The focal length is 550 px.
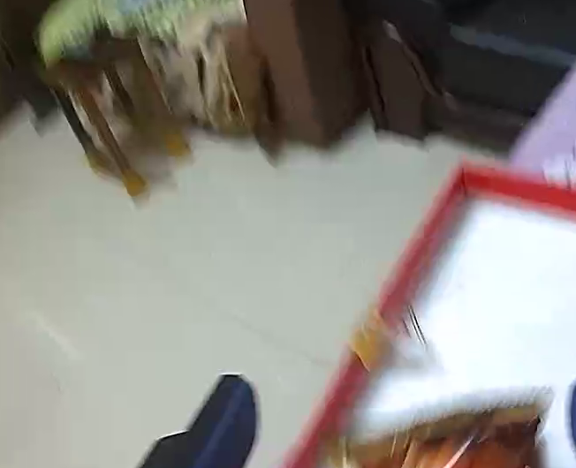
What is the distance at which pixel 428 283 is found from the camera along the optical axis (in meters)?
0.285

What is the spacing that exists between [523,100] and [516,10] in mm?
238

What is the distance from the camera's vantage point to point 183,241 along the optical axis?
5.102 ft

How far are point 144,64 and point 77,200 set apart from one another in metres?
0.538

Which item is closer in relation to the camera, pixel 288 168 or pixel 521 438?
pixel 521 438

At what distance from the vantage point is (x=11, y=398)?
1366 mm

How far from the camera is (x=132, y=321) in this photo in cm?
141.8

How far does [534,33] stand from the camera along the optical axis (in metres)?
1.079

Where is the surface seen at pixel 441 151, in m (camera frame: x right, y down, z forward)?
(0.430, -0.237, 1.492)

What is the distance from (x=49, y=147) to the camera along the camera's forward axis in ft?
7.250

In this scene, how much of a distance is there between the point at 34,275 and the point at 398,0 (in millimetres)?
1378

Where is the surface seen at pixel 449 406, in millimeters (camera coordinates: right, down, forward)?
(73, 81, 237)

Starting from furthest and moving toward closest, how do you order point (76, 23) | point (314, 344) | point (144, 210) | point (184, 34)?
point (76, 23) > point (144, 210) > point (184, 34) > point (314, 344)

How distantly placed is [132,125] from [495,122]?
1.300 meters

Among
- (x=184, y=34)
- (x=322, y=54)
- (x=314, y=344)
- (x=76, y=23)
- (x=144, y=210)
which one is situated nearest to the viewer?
(x=314, y=344)

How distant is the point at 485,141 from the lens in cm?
137.4

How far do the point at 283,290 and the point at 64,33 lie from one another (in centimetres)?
141.7

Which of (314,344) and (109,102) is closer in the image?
(314,344)

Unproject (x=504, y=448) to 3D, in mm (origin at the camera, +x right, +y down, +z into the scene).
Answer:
(71, 74, 165)

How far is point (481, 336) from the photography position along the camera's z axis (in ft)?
0.836

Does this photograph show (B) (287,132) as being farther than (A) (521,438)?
Yes

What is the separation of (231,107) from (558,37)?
37.55 inches

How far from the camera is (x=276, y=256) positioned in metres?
1.417
